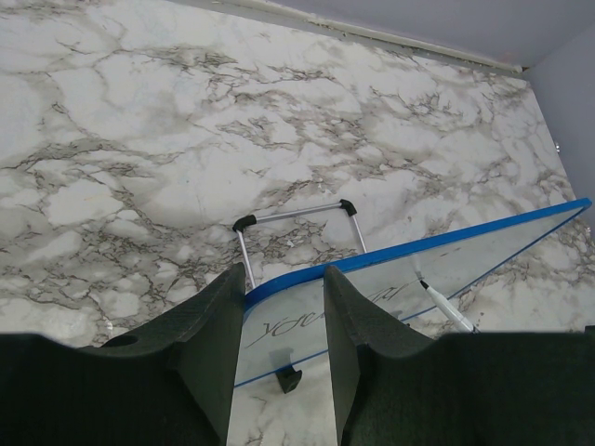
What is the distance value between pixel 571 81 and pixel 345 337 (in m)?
0.918

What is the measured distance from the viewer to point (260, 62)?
458 mm

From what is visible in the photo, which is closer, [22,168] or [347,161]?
[22,168]

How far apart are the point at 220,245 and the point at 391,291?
18.8cm

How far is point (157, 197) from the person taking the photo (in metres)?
0.349

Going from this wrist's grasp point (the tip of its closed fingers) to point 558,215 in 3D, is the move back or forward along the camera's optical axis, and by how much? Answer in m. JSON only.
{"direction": "forward", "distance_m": 0.105}

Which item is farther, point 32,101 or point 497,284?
point 497,284

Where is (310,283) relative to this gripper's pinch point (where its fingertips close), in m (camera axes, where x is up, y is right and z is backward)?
(-0.005, 0.011, -0.006)

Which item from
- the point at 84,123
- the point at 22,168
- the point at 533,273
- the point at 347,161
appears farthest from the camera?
the point at 533,273

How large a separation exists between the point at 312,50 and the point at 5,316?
1.508ft

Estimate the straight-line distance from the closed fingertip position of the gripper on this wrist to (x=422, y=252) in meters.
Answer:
0.079

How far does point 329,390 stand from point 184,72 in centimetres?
37.5

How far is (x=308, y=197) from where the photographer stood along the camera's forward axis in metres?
0.428

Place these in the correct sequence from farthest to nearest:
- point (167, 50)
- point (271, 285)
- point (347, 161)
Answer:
point (347, 161), point (167, 50), point (271, 285)

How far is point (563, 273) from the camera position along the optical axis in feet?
2.018

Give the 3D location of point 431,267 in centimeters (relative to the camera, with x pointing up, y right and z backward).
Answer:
(-2.5, 8.2, -22.6)

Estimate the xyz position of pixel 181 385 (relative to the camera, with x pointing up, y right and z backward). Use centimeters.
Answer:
(-3.1, -2.3, -7.0)

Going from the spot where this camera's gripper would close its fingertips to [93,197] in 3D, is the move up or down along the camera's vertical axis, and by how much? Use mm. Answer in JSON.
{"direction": "up", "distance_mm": 46}

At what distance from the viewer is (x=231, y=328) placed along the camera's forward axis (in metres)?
0.116

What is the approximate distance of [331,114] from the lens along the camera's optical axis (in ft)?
1.588

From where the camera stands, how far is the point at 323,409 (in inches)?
14.16

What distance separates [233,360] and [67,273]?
243 millimetres

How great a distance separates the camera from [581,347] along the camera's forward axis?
0.033 metres

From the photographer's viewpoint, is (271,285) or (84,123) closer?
(271,285)

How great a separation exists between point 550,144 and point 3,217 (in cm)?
88.6

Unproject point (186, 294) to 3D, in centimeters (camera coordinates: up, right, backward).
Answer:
(-6.1, -10.5, -33.5)

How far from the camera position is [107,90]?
1.176ft
